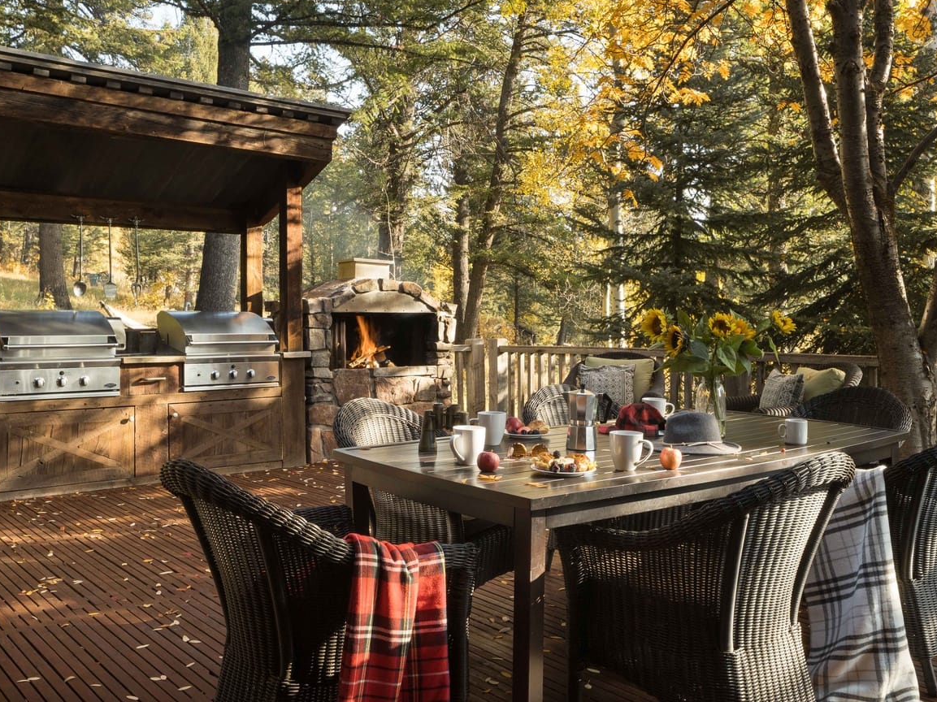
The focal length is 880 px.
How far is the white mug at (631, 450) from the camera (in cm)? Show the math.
Edges: (611, 448), (653, 448)
Actual size ≈ 11.8 cm
Size in the image = 653 − 611 = 42 px
Distance from the camera = focal length × actual size / size in the image = 880 × 11.8 / 42 = 247.2 cm
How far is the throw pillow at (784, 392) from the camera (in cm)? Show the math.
Edges: (761, 390), (803, 390)
Actual size ≈ 22.6 cm
Size in the image = 803 − 761 = 42 px
Distance from the camera = focal length × actual size / size in the image = 880 × 22.6 / 42 = 473.5 cm
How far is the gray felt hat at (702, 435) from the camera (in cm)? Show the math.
Edges: (666, 443), (740, 446)
Actual size ≈ 24.5 cm
Size in the image = √((740 − 666)² + (446 − 443)²) = 74 px
Distance from the camera = focal length × actual size / size in the image = 880 × 24.5 / 74 = 291.4 cm
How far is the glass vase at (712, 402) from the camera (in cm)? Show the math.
Edges: (721, 377), (720, 435)
Actual size ≈ 20.0 cm
Size in the image = √((721 − 720)² + (435 − 377)²) = 58 px
Distance from the camera = focal length × actual size / size in the image = 880 × 20.0 / 58 = 303.4 cm
